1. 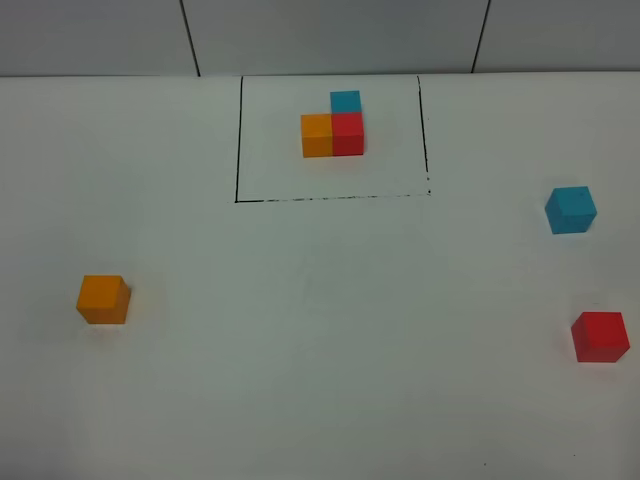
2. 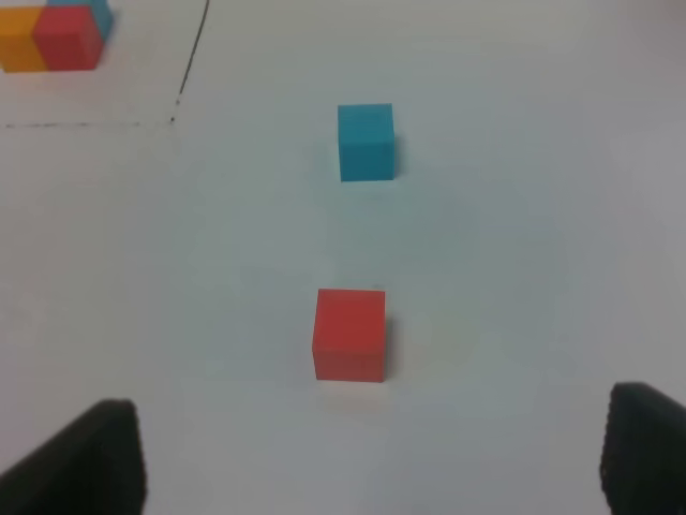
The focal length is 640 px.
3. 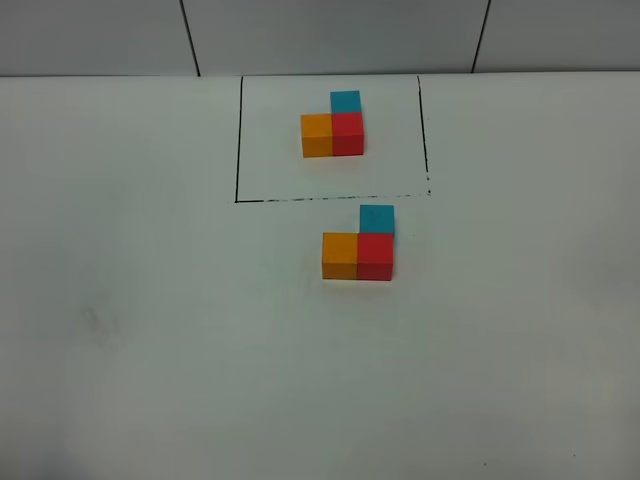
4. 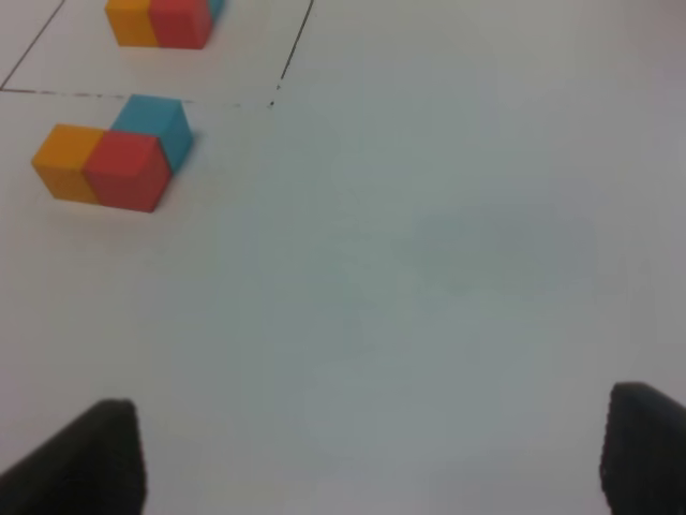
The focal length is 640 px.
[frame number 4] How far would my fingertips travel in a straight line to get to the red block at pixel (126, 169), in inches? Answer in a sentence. From the end effector fingertips to the red block at pixel (126, 169) it is 14.7 in.
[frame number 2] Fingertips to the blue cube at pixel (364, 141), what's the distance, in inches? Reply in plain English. Straight-line range from the fingertips to the blue cube at pixel (364, 141): 13.5 in.
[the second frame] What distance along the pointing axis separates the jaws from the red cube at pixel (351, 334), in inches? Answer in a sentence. The along-axis distance from the fingertips to the red cube at pixel (351, 334) works out to 8.2 in.
